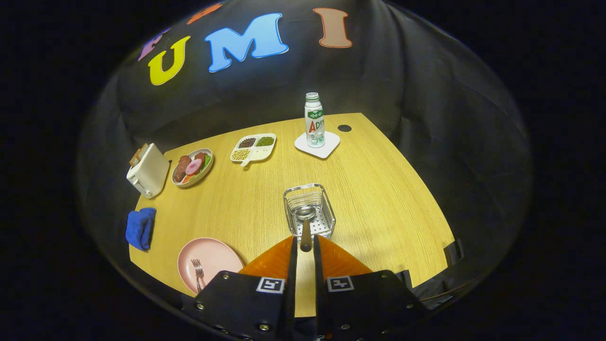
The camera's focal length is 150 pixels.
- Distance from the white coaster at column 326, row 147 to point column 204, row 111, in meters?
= 0.602
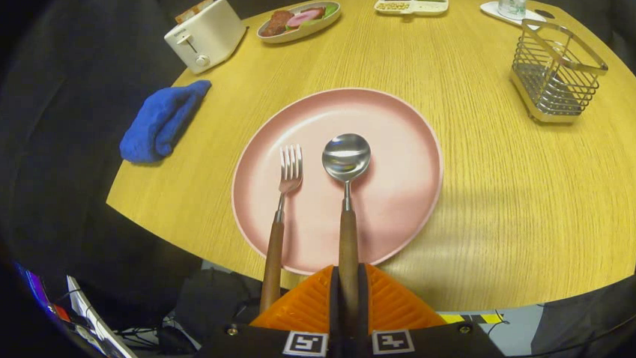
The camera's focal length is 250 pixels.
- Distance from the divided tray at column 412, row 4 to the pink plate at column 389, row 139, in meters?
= 0.416
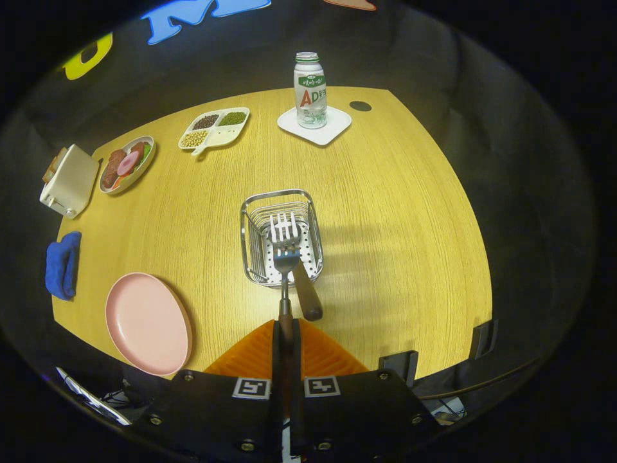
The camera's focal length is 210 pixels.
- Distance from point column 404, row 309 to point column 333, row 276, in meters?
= 0.112
